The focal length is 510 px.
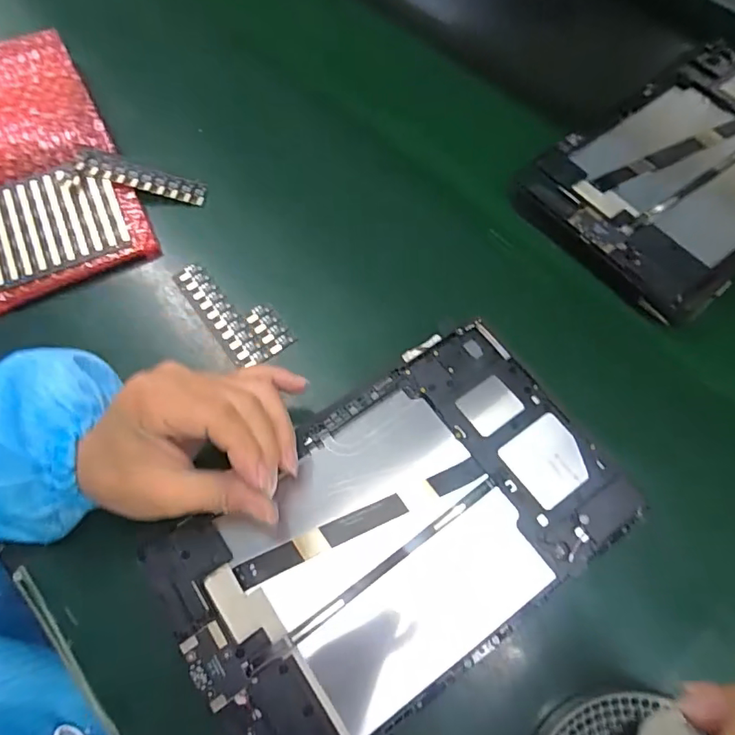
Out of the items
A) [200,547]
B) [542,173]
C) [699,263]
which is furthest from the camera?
[542,173]

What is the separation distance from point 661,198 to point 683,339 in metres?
0.103

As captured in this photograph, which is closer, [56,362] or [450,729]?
[450,729]

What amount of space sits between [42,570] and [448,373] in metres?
0.261

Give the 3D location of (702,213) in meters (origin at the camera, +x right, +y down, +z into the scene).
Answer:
(0.235, -0.106, 0.357)

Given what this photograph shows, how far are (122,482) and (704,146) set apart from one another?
1.494ft

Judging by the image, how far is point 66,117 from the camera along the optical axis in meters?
0.426

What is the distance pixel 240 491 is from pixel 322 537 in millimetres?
56

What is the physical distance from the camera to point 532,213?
1.236 feet

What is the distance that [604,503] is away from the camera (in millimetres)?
262

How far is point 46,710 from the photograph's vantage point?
0.275 meters

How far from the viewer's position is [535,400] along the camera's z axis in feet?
0.964

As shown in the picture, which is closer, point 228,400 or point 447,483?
point 228,400

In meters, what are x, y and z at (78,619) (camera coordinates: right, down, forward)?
(-0.165, 0.147, 0.290)

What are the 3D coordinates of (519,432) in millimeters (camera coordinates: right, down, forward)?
(88, 39, 287)

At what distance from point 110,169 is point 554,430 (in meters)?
0.371

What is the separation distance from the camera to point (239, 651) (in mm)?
245

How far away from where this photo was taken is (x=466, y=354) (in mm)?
309

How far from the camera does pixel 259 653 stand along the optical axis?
244 mm

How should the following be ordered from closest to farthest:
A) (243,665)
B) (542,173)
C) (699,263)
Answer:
1. (243,665)
2. (699,263)
3. (542,173)

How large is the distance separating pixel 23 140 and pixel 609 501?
0.486m

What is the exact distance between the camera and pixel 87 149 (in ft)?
1.390

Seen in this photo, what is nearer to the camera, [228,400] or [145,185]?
[228,400]
